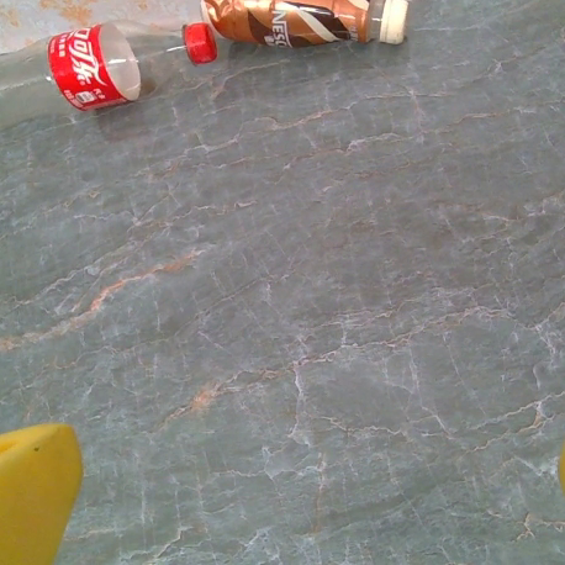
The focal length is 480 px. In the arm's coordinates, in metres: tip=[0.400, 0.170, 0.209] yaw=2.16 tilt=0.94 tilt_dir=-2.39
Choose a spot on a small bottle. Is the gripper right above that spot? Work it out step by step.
Small bottle: at (109, 64)
Spot straight below the gripper: (395, 484)
Gap right in the picture: about -0.197 m
Gap up in the picture: about 0.303 m
Picture right, in the arm's axes = (cos(yaw), sin(yaw)) = (cos(2.16), sin(2.16)) = (-0.556, 0.831)
Picture up, in the arm's axes = (-sin(yaw), cos(yaw)) = (-0.831, -0.556)
Move = gap right * picture right + gap up * picture up = -0.197 * (-0.556, 0.831) + 0.303 * (-0.831, -0.556) = (-0.142, -0.332) m
Goal = tip + move = (0.400, 0.170) + (-0.142, -0.332) = (0.258, -0.162) m
Distance to move = sqrt((-0.142)^2 + (-0.332)^2) = 0.361 m
Lined up (within 0.02 m)? 0.361 >= 0.02, so no
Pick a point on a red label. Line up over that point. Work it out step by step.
Red label: at (75, 59)
Spot straight below the gripper: (395, 484)
Gap right in the picture: about -0.221 m
Gap up in the picture: about 0.304 m
Picture right, in the arm's axes = (cos(yaw), sin(yaw)) = (cos(2.16), sin(2.16)) = (-0.556, 0.831)
Picture up, in the arm's axes = (-sin(yaw), cos(yaw)) = (-0.831, -0.556)
Move = gap right * picture right + gap up * picture up = -0.221 * (-0.556, 0.831) + 0.304 * (-0.831, -0.556) = (-0.130, -0.353) m
Goal = tip + move = (0.400, 0.170) + (-0.130, -0.353) = (0.270, -0.183) m
Distance to move = sqrt((-0.130)^2 + (-0.353)^2) = 0.376 m
Lined up already (within 0.02 m)? 0.376 >= 0.02, so no
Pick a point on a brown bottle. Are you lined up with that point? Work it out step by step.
Brown bottle: at (268, 9)
Spot straight below the gripper: (395, 484)
Gap right in the picture: about -0.069 m
Gap up in the picture: about 0.336 m
Picture right, in the arm's axes = (cos(yaw), sin(yaw)) = (cos(2.16), sin(2.16)) = (-0.556, 0.831)
Picture up, in the arm's axes = (-sin(yaw), cos(yaw)) = (-0.831, -0.556)
Move = gap right * picture right + gap up * picture up = -0.069 * (-0.556, 0.831) + 0.336 * (-0.831, -0.556) = (-0.241, -0.244) m
Goal = tip + move = (0.400, 0.170) + (-0.241, -0.244) = (0.159, -0.074) m
Distance to move = sqrt((-0.241)^2 + (-0.244)^2) = 0.343 m
Lined up (within 0.02 m)? 0.343 >= 0.02, so no
